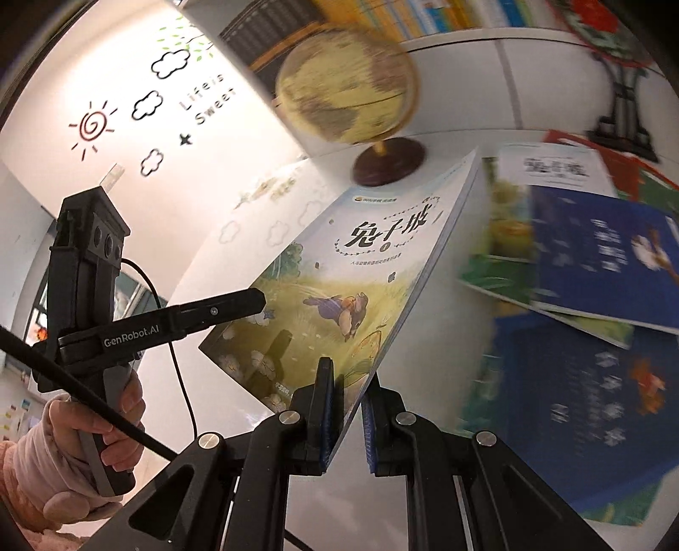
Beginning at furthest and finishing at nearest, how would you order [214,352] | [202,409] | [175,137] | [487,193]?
[175,137], [202,409], [487,193], [214,352]

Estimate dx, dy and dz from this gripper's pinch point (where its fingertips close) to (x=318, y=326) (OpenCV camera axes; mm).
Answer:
(-16, -20, 29)

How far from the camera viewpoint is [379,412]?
81 millimetres

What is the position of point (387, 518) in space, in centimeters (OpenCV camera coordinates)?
(3.7, 18.2, 15.6)

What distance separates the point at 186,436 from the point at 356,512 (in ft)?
0.962

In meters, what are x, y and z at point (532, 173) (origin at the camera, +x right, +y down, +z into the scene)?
(0.231, -0.154, 0.227)

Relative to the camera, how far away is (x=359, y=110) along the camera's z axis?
26.2 centimetres

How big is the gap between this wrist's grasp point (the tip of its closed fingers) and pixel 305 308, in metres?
0.060

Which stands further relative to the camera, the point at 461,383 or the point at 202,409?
the point at 202,409

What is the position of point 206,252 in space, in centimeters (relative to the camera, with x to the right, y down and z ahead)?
(-35.8, -12.3, 61.7)

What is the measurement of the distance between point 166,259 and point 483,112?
5.201 feet

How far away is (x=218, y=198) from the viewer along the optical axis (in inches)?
56.49

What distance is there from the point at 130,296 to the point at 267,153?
1.399m

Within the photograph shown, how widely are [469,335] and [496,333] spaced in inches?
1.40

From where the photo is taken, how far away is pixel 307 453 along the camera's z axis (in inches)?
2.60

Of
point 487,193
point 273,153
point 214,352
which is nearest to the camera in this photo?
point 214,352

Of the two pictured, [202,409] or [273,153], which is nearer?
[202,409]

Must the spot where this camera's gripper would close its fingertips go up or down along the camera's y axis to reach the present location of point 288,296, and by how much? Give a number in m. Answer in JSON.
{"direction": "up", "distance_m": 0.039}

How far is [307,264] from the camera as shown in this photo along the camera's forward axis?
20.3 centimetres

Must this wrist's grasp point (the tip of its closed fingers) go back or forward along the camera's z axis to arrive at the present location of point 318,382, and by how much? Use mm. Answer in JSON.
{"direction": "back", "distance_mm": 32}

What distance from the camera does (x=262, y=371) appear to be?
0.504 ft

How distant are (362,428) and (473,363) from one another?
0.370ft

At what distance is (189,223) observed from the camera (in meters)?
1.319

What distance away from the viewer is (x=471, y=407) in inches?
6.63

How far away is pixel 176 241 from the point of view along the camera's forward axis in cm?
128.3

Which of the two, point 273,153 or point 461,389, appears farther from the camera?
point 273,153

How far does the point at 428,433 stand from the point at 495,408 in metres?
0.128
